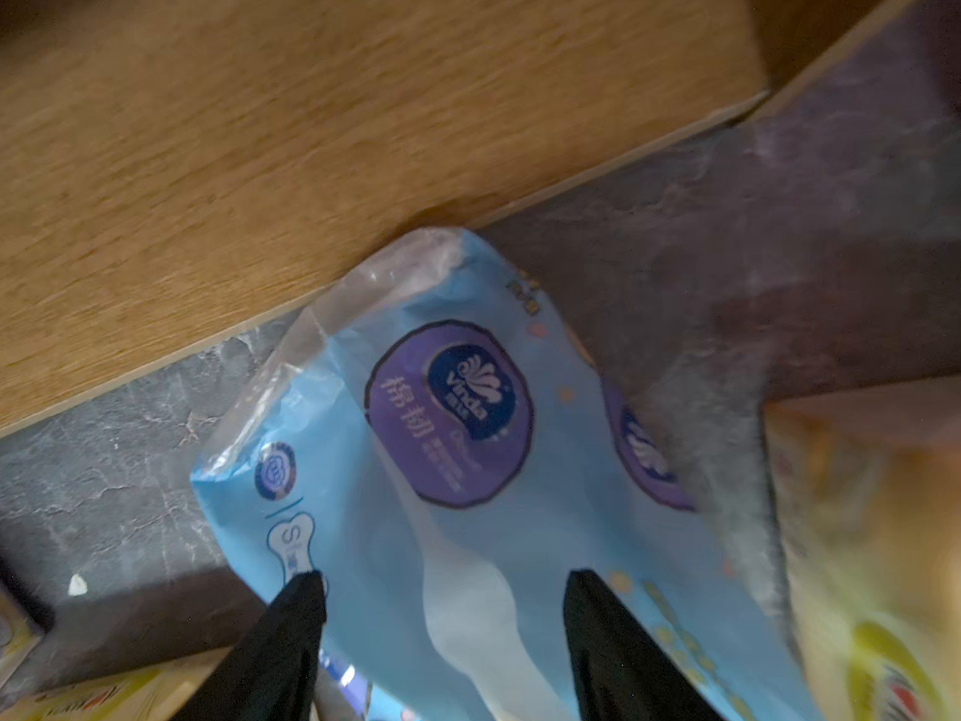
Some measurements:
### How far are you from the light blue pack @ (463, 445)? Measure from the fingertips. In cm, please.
Around 3 centimetres, I'd say.

